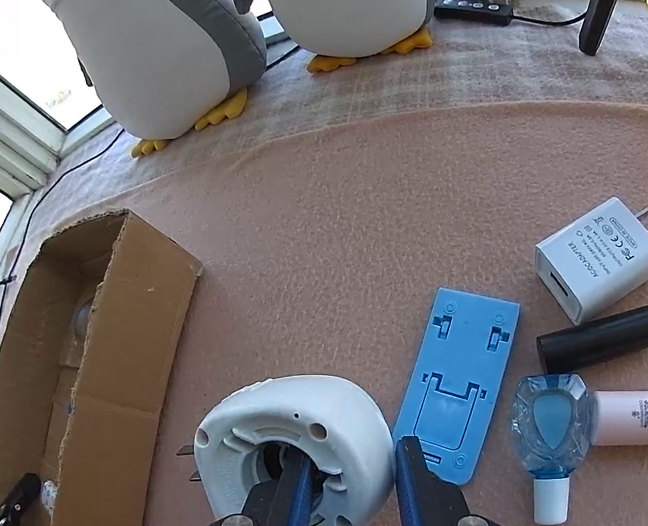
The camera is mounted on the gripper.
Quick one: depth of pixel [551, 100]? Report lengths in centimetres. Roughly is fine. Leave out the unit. 20
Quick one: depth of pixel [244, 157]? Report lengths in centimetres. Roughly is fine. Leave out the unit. 29
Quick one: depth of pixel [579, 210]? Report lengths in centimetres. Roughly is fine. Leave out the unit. 16
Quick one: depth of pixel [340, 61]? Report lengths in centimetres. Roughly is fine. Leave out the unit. 31
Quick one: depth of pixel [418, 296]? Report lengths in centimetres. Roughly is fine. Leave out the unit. 18
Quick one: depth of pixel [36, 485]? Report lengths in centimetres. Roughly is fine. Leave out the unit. 24
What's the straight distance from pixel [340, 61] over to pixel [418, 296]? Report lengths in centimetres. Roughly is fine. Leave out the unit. 23
